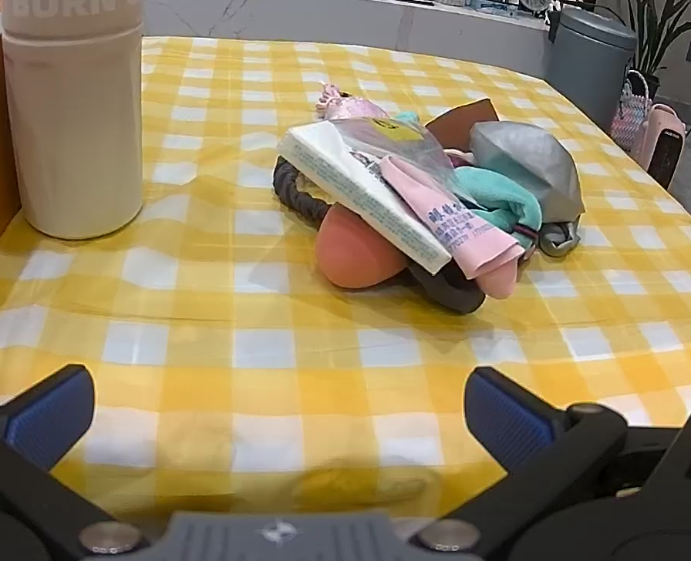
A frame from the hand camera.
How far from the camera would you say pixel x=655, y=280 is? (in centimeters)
About 37.3 centimeters
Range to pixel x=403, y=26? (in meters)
About 1.499 meters
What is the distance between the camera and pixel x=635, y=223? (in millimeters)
About 430 millimeters
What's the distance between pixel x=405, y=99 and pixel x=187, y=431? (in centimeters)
About 43.3 centimeters
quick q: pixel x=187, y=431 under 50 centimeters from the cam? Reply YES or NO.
YES
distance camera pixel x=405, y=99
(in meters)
About 0.562 meters
